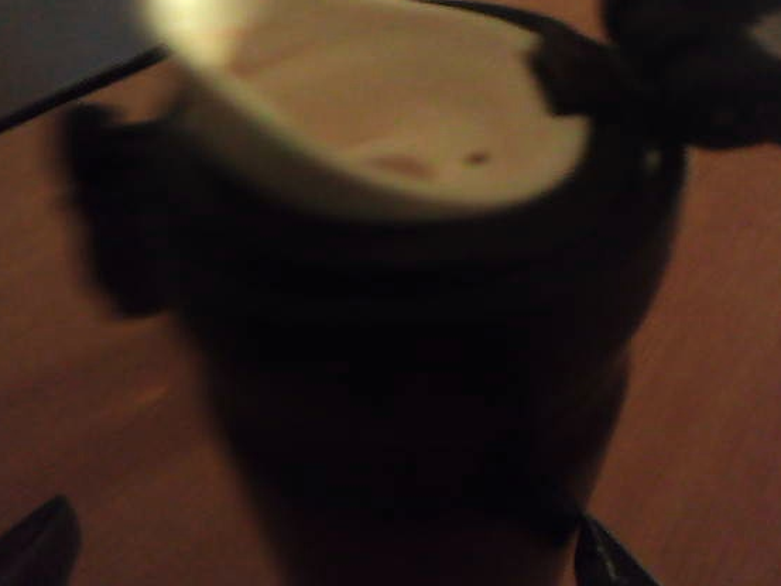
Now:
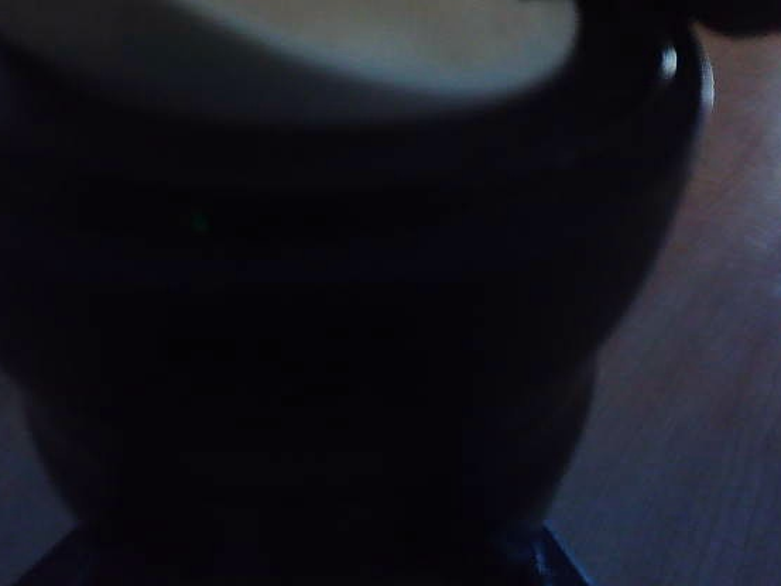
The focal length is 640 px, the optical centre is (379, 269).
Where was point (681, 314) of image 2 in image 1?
out of view
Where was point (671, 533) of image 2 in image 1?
out of view
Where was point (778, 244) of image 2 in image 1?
out of view
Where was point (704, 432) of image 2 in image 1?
out of view
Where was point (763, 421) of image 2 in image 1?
out of view
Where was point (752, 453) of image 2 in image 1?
out of view
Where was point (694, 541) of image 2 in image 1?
out of view
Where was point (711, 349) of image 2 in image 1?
out of view
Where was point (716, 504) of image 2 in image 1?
out of view
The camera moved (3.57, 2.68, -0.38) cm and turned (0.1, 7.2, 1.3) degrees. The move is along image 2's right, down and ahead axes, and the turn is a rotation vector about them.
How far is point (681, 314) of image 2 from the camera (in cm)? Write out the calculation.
In image 1: out of view, so can't triangulate
Estimated depth: about 30.3 cm
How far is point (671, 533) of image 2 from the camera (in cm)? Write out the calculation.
In image 1: out of view, so can't triangulate
Estimated depth: about 22.8 cm
